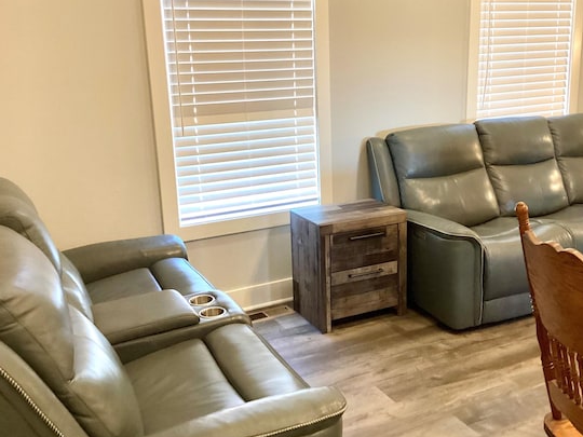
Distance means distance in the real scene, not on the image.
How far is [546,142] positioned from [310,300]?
6.30ft

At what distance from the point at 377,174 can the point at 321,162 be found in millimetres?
346

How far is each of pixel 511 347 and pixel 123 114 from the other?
2.32m

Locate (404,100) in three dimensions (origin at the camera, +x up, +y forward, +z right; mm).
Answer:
(753, 3714, 722)

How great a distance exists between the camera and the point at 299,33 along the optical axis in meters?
3.34

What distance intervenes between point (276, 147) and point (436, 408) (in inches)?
67.0

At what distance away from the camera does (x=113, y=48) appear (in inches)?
116

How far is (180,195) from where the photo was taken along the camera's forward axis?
3.26 m

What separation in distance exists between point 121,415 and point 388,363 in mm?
1708

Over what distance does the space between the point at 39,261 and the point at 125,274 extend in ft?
4.02

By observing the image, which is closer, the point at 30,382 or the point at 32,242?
the point at 30,382

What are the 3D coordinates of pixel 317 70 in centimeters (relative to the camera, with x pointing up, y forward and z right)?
(87, 341, 16)

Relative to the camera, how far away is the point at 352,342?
122 inches

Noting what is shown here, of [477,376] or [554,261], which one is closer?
[554,261]

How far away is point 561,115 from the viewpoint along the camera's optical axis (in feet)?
13.3

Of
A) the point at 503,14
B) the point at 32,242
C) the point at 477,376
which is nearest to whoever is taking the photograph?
the point at 32,242

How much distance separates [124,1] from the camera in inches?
115

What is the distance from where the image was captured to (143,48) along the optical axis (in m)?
3.00

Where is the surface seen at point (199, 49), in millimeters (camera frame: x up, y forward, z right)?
(899, 3109, -489)

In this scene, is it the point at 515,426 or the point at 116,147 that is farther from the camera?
the point at 116,147

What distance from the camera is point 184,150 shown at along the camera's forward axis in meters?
3.21

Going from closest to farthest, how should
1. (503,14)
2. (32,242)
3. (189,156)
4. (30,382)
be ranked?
1. (30,382)
2. (32,242)
3. (189,156)
4. (503,14)

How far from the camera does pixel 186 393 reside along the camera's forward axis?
73.6 inches
